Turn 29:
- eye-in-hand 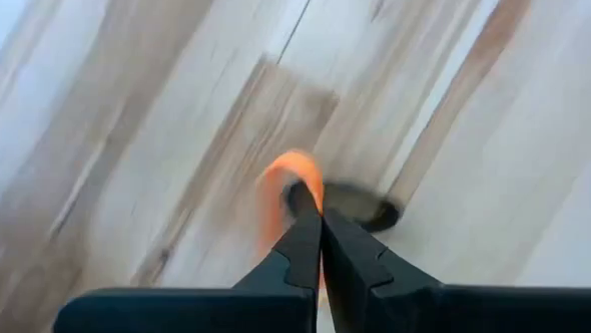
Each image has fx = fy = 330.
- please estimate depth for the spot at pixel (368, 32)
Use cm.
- Around 16.3 cm
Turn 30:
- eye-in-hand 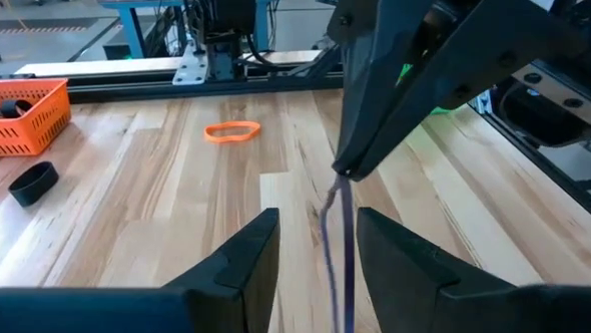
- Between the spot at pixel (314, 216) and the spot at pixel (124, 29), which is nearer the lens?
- The spot at pixel (314, 216)
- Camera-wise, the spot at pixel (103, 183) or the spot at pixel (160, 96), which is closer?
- The spot at pixel (103, 183)
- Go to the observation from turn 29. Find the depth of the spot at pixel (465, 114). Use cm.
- Around 17.2 cm
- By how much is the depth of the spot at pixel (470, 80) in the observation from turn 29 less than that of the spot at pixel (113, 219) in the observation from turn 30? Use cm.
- 14.0 cm
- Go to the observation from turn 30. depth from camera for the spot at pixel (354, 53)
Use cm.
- Around 14.1 cm
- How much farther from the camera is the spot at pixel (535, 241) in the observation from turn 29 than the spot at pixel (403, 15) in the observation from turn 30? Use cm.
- 7.2 cm
